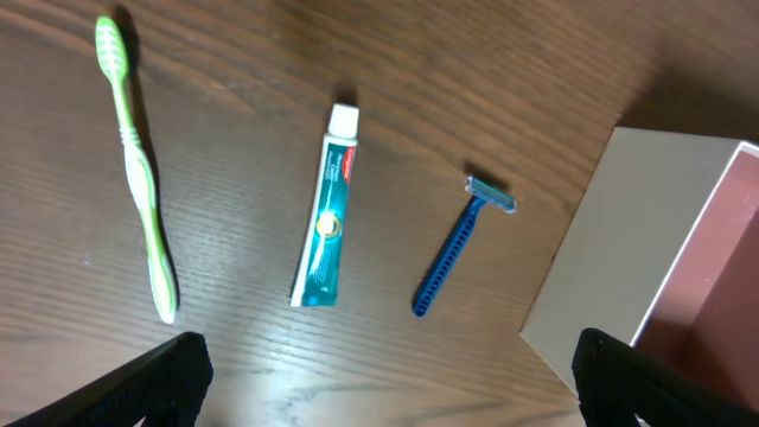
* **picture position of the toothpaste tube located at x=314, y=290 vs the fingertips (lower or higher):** higher
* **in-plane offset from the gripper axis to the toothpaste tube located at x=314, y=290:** left: 4.8 centimetres / down: 9.6 centimetres
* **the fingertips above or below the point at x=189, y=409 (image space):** above
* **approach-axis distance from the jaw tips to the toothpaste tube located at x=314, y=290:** 15.1 centimetres
